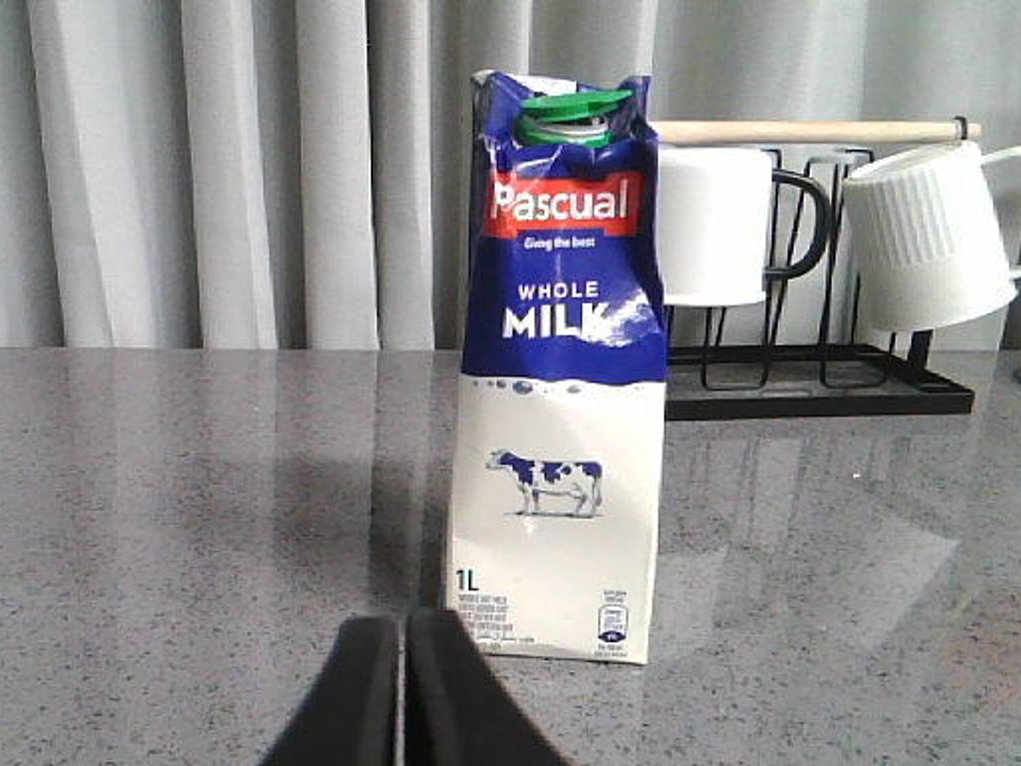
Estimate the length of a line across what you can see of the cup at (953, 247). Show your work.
True size ≈ 10.6 cm
Opposite edges: (938, 144), (964, 320)
Apparent size = √((964 − 938)² + (320 − 144)²) = 178 px
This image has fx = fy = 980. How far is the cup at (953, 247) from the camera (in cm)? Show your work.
Distance = focal length × true size ÷ apparent size = 980 × 10.6 ÷ 178 = 58.4 cm
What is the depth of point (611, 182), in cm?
30.6
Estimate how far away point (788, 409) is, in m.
0.625
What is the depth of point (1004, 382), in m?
0.687
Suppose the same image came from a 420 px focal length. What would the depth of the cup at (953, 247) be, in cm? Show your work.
Distance = focal length × true size ÷ apparent size = 420 × 10.6 ÷ 178 = 25.0 cm
